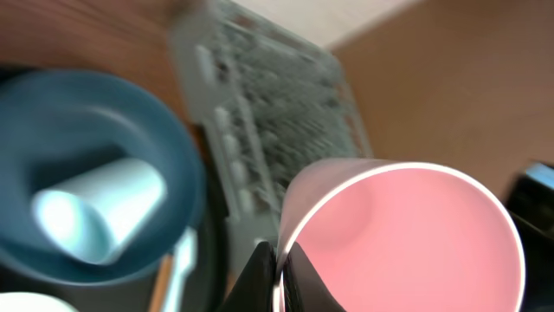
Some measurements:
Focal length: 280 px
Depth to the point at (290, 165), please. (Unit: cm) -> 58.4 centimeters.
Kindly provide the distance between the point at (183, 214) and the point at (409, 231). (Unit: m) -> 0.260 meters.
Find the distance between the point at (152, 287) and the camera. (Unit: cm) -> 30.8 centimeters.
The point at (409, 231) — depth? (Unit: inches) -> 5.1 inches.
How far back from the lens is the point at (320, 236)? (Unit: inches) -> 5.9 inches.
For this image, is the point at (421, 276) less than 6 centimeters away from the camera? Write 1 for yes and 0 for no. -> 0
